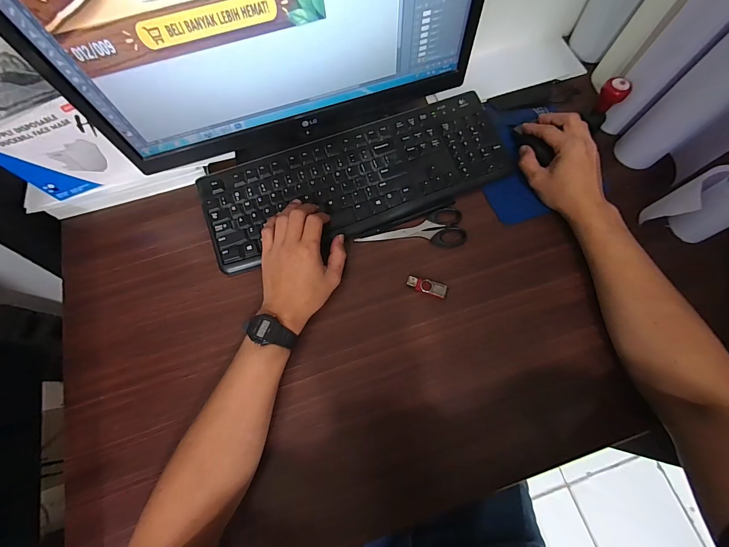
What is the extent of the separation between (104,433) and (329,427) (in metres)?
0.27

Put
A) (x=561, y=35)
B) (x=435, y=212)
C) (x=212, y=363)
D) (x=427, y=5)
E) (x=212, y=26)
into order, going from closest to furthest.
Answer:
(x=212, y=26), (x=427, y=5), (x=212, y=363), (x=435, y=212), (x=561, y=35)

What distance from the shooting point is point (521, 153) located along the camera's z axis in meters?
0.47

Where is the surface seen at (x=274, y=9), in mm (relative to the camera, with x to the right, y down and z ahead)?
(-85, -247, 293)

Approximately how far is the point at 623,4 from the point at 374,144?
425mm

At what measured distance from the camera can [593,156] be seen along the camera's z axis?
1.352 ft

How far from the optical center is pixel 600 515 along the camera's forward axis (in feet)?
3.18

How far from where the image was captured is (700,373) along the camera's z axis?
1.020ft

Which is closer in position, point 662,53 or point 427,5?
point 427,5

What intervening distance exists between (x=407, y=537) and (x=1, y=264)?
85.2 cm

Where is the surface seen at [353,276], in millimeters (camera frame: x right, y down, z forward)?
(-15, 5, 430)

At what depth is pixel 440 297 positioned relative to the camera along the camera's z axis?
1.344 ft

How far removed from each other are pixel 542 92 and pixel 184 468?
71.9 cm

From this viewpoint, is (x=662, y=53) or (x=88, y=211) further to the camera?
(x=88, y=211)

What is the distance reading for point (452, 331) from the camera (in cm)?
40.0

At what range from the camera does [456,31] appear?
369 millimetres

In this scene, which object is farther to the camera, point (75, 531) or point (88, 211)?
point (88, 211)

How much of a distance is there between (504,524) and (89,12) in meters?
0.75

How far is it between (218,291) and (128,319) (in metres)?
0.11

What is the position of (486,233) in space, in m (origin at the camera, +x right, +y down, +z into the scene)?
(0.174, -0.056, 0.447)

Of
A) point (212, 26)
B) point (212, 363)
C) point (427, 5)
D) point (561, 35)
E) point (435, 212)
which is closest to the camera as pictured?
point (212, 26)

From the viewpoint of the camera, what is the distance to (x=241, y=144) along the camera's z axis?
0.44 meters

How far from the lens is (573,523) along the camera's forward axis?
100.5cm
